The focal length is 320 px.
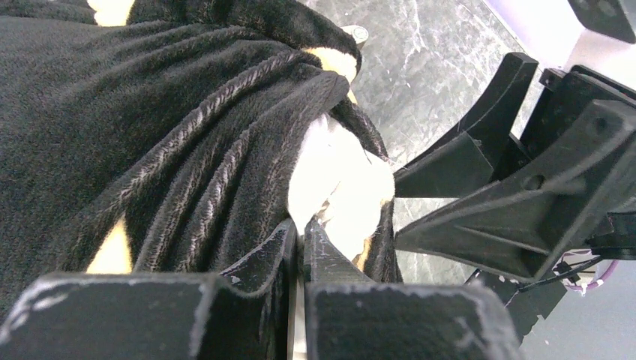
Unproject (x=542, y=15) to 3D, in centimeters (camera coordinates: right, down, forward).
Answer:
(41.5, -30.6, 58.8)

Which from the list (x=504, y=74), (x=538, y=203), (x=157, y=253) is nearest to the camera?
(x=157, y=253)

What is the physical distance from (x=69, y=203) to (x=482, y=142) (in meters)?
0.232

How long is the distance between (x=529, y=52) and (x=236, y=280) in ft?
2.409

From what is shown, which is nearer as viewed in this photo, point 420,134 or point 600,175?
point 600,175

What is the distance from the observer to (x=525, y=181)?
0.157m

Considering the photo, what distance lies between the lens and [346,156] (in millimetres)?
174

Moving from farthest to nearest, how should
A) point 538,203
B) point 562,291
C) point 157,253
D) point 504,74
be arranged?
point 562,291 → point 504,74 → point 538,203 → point 157,253

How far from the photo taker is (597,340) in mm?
494

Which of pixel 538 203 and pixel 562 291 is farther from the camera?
pixel 562 291

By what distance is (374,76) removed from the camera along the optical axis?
0.510m

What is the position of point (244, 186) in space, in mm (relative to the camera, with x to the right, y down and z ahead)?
(-33, 2, 146)

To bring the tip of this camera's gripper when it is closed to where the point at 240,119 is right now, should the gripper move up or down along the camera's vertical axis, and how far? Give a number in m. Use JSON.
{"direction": "up", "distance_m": 0.049}

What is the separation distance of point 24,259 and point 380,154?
0.175 meters

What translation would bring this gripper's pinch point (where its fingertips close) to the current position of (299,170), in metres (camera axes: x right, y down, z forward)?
(-0.002, -0.023, 0.002)

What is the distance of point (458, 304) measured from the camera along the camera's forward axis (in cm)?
3.3

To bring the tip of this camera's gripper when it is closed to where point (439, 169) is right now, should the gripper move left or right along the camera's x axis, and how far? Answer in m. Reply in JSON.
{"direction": "right", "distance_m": 0.090}

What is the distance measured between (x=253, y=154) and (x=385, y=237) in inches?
3.49

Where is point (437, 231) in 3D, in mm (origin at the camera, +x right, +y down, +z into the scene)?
(67, 27, 179)

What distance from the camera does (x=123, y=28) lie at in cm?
18.2

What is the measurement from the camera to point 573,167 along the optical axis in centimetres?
14.1

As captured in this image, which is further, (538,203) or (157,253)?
(538,203)

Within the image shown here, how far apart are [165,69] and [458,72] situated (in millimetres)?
518

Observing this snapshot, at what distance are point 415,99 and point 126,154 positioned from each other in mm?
458

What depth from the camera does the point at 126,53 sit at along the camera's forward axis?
173 millimetres

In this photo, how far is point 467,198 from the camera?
17.4 centimetres

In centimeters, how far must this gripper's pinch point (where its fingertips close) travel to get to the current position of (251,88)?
7.7
